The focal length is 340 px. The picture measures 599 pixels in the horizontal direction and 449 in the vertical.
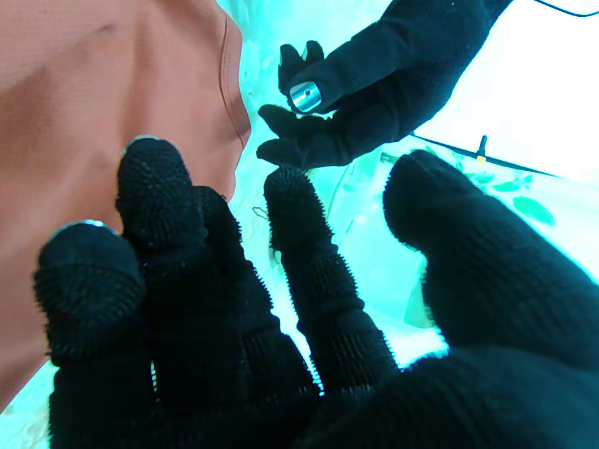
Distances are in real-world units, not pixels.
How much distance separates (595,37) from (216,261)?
0.95 m

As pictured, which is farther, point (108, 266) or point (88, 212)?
point (88, 212)

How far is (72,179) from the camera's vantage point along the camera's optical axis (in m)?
0.16

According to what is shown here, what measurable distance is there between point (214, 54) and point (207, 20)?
0.081 feet

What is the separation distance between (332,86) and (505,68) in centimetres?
80.1

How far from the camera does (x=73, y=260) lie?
0.208ft

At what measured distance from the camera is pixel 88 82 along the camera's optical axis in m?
0.15

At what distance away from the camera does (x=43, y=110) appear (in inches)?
5.37

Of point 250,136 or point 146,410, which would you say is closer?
point 146,410

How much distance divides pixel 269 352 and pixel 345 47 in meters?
0.16

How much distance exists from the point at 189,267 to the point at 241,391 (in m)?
0.04

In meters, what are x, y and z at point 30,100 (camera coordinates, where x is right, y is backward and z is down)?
(-0.111, -0.131, -0.051)

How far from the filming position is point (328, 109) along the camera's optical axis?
7.99 inches

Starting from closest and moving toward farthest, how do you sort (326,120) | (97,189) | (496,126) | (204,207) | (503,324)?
(503,324) → (204,207) → (97,189) → (326,120) → (496,126)

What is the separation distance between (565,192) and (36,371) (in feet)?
3.52

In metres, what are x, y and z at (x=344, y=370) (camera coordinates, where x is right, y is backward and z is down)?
(0.012, -0.094, 0.040)

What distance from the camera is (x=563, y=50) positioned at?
0.74 meters

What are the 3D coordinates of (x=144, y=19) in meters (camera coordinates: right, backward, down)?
(-0.081, -0.170, -0.107)

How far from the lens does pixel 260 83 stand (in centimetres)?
31.1

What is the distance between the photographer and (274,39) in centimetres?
30.4

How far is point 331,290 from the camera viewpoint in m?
0.11

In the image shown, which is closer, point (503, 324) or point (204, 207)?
point (503, 324)

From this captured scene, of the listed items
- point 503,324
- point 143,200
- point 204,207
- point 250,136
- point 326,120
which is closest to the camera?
point 503,324
